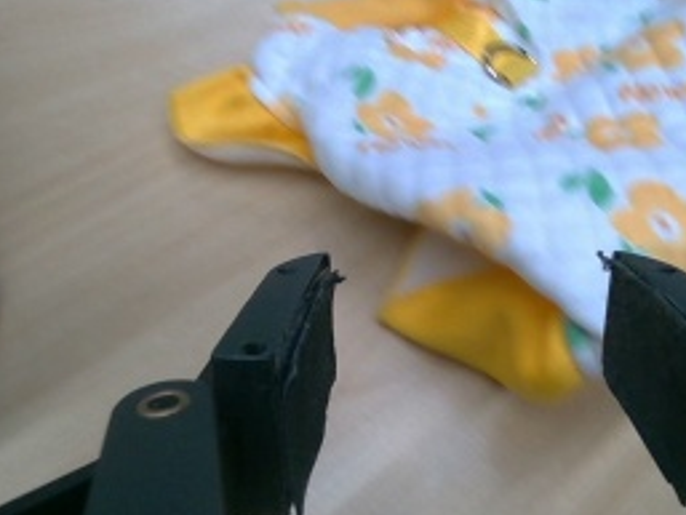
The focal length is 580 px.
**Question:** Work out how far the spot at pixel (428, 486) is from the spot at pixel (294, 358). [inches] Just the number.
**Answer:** 3.9

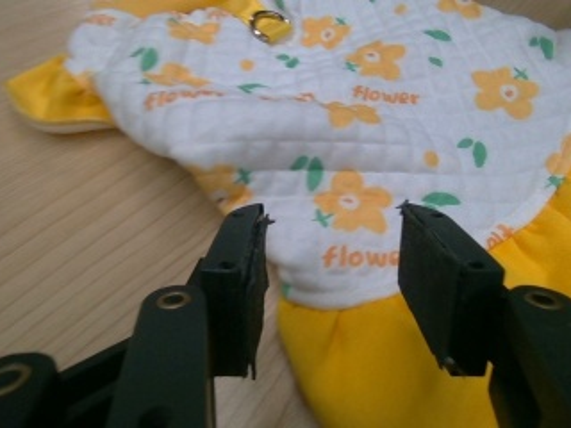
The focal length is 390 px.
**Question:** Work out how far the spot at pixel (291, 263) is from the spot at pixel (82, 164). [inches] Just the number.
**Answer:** 4.4

